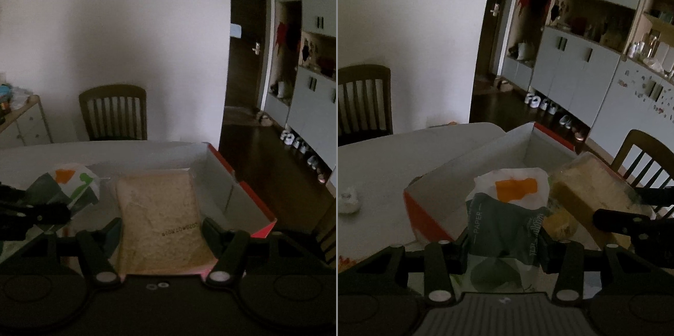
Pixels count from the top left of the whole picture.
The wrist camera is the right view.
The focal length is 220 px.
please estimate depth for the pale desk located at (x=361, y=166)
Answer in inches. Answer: 14.9 inches
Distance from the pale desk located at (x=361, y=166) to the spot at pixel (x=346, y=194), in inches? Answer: 3.9 inches
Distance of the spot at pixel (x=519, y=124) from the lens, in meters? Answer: 2.135 meters
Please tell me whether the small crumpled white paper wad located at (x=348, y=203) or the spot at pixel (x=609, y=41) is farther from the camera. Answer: the spot at pixel (x=609, y=41)
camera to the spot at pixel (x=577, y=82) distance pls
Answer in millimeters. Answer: 1944 millimeters
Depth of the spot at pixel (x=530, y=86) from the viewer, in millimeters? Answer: 2509 millimeters
